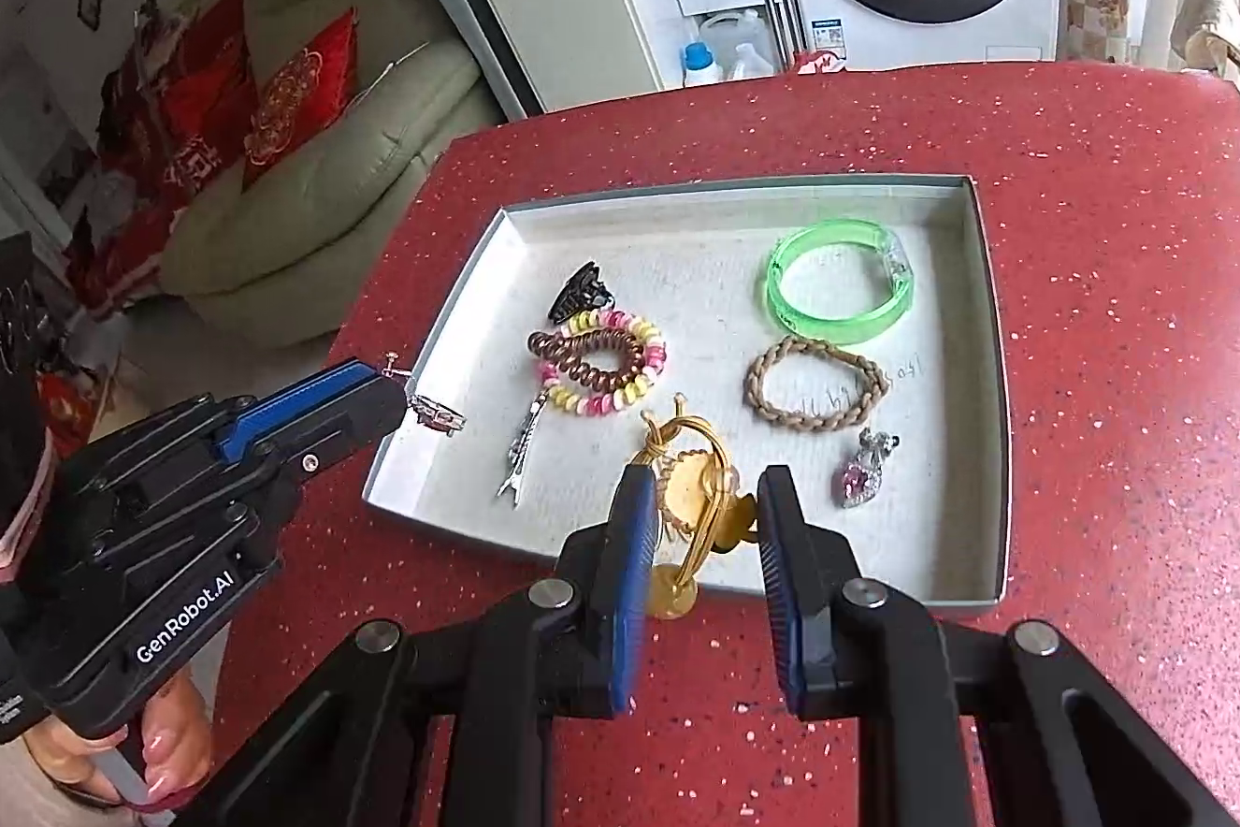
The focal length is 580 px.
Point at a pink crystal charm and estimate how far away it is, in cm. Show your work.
Position in the image: (869, 471)
Edge pixels: (847, 508), (879, 431)
Span in pixels = sqrt((879 - 847)^2 + (508 - 431)^2) = 83 px
Physical span: about 3.4 cm
Depth = focal length * physical span / span in pixels = 580 * 3.4 / 83 = 23.8 cm
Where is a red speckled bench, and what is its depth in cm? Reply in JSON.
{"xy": [1187, 358], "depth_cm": 21.0}
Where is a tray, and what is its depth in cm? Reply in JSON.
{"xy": [990, 358], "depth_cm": 21.8}
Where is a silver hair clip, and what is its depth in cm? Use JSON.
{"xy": [523, 457], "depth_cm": 27.7}
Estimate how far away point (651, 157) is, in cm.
40.9
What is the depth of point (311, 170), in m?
0.861
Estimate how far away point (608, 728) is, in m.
0.195
